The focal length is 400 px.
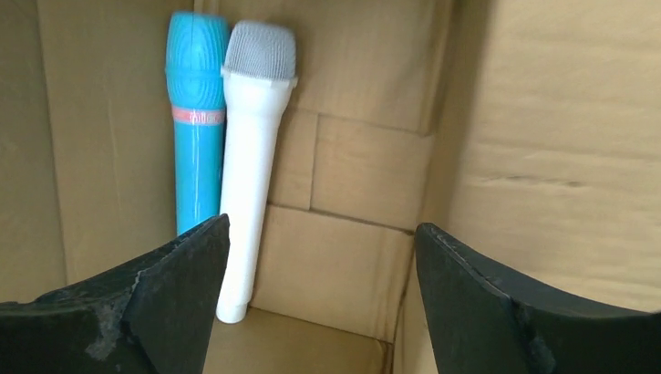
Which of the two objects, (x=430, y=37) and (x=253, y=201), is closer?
(x=430, y=37)

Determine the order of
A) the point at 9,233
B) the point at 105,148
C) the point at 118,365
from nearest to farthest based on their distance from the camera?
1. the point at 118,365
2. the point at 9,233
3. the point at 105,148

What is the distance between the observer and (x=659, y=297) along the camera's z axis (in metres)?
0.171

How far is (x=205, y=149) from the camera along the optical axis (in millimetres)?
284

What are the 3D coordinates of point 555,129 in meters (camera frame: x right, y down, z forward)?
(0.093, -0.024, 0.162)

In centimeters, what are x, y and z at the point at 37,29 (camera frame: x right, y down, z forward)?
(-13.6, -7.3, 18.1)

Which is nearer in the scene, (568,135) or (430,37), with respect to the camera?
(568,135)

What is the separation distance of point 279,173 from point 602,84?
0.212m

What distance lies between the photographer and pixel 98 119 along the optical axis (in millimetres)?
225

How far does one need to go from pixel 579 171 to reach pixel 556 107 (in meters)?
0.029

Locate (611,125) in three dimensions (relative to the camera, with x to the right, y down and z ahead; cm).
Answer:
(11.4, -2.5, 15.9)

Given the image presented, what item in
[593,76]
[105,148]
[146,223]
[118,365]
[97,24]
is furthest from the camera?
[146,223]

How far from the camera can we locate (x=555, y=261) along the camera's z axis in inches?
6.96

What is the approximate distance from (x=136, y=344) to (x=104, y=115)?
0.191 meters

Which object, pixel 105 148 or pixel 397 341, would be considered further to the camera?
pixel 397 341

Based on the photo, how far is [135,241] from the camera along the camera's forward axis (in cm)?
28.1

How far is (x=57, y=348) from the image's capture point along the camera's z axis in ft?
0.188

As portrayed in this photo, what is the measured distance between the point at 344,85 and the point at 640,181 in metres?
0.176

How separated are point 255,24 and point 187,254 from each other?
0.185 metres

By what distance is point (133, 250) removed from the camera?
28.0 cm

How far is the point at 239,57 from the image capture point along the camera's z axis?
25.1 centimetres

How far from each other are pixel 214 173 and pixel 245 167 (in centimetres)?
3.0

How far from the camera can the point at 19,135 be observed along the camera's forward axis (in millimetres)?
183
